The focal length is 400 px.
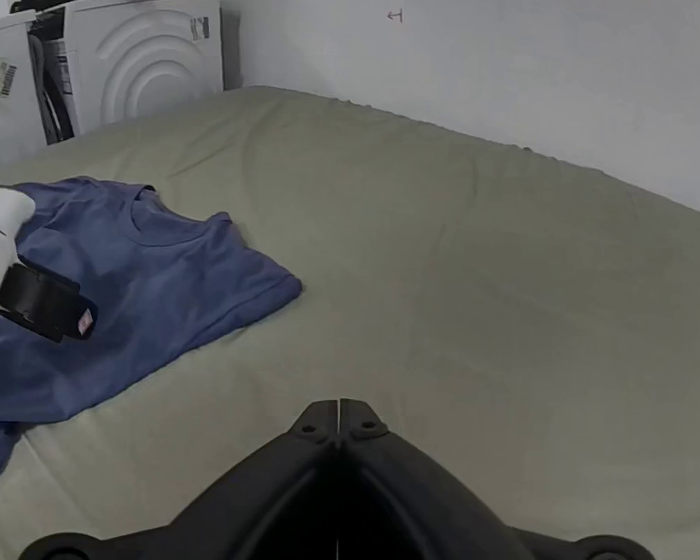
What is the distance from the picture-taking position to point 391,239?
1.623 ft

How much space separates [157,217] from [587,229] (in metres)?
0.635

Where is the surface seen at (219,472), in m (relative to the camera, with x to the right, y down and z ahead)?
(-0.091, 0.140, 0.256)

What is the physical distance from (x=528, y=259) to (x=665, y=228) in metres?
0.377

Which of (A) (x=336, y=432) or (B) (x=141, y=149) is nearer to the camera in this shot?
(A) (x=336, y=432)

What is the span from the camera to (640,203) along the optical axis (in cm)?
66.2

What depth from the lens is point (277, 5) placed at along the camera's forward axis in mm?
1088

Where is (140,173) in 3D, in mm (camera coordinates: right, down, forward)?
(-361, -177, 605)

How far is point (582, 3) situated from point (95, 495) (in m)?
1.153

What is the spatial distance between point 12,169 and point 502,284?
932mm

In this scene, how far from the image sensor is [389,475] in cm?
7.7

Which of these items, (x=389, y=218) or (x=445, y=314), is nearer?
(x=445, y=314)

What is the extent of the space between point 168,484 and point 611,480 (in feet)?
1.098

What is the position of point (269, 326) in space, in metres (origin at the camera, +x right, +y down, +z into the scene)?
(-0.075, 0.045, 0.369)

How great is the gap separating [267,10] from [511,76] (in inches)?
33.24

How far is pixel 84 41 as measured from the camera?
2.441 ft

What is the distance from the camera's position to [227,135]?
29.75 inches

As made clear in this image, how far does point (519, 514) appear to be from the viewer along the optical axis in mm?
238

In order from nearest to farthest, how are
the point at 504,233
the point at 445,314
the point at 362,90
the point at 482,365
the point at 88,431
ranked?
the point at 88,431 → the point at 482,365 → the point at 445,314 → the point at 504,233 → the point at 362,90

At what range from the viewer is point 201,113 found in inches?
34.22

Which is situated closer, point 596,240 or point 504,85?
point 596,240

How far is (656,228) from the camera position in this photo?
1.904ft

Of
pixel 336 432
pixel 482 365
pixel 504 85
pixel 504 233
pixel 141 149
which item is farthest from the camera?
pixel 504 85
